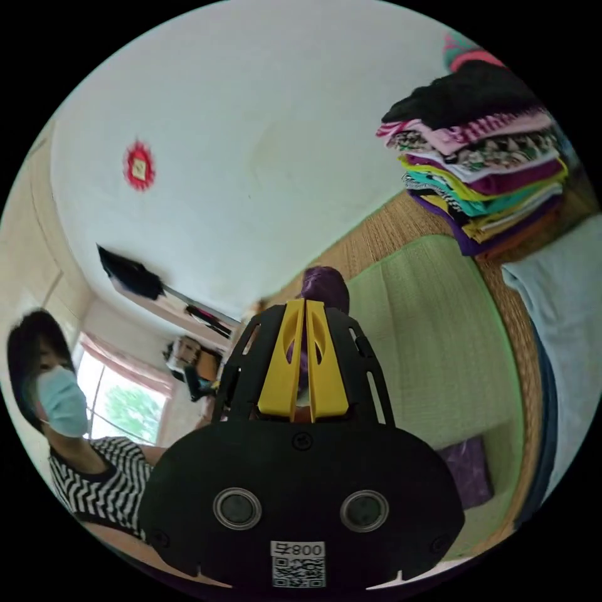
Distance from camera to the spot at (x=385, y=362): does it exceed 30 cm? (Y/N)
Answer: Y
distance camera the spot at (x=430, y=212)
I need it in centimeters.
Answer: 46.6
